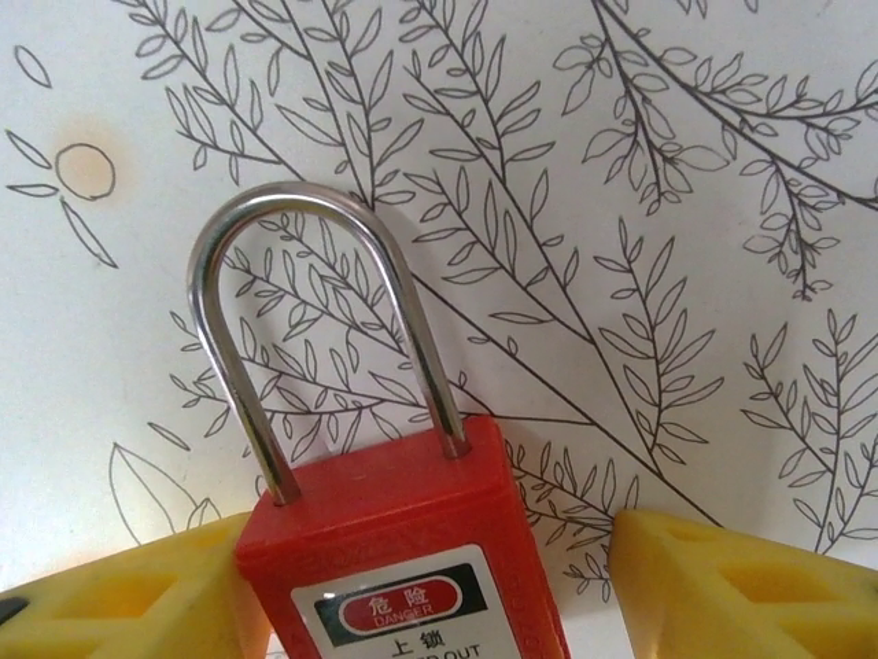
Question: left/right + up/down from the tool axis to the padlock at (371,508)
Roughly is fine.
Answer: Go 1 cm to the left and 2 cm up.

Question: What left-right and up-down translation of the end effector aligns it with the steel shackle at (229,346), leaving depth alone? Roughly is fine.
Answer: Go 3 cm to the left and 4 cm up.

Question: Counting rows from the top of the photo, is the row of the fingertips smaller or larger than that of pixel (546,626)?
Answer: The row number is smaller for the fingertips.

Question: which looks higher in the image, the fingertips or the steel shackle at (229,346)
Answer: The steel shackle at (229,346) is higher in the image.

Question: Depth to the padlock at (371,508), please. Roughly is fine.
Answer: Its depth is about 7 cm.

